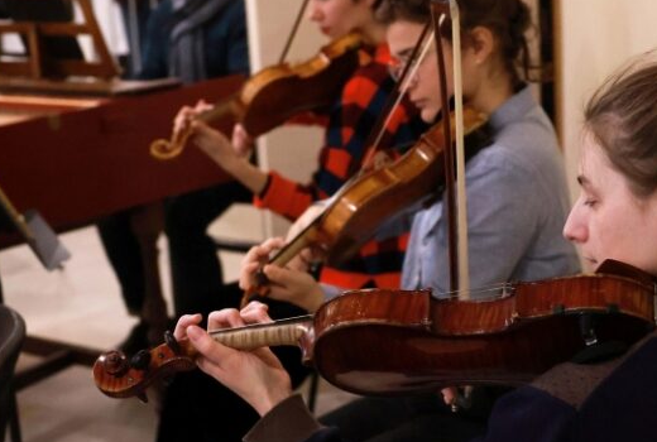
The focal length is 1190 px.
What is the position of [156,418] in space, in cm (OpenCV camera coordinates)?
(-45, 52, 311)

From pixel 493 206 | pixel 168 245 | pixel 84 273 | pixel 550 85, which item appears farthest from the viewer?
pixel 84 273

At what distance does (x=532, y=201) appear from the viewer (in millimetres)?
1757

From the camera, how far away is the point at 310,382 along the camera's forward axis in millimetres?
2992

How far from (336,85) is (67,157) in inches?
27.0

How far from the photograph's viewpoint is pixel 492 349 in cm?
118

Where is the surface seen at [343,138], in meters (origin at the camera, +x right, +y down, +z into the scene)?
(0.03, -0.17, 2.44)

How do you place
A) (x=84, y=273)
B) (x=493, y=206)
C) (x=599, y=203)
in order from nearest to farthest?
(x=599, y=203) → (x=493, y=206) → (x=84, y=273)

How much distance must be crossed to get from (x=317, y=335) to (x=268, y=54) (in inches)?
82.0

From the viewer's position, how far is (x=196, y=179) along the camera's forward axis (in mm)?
3140

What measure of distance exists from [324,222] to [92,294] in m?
2.48

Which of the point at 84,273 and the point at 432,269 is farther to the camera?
the point at 84,273

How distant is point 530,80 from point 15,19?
5.67ft

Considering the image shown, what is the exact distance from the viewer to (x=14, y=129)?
2.72 meters

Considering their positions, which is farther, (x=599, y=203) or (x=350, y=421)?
(x=350, y=421)

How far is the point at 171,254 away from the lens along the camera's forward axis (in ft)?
11.1

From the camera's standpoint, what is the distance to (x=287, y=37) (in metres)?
3.26

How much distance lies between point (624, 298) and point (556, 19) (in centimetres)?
135

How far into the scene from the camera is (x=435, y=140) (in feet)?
6.03

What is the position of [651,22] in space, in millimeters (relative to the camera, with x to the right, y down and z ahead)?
(501, -309, 1863)

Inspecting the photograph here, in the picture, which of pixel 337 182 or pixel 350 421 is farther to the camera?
pixel 337 182

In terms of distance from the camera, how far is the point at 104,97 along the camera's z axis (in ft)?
9.93

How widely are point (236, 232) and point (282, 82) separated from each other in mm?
2278
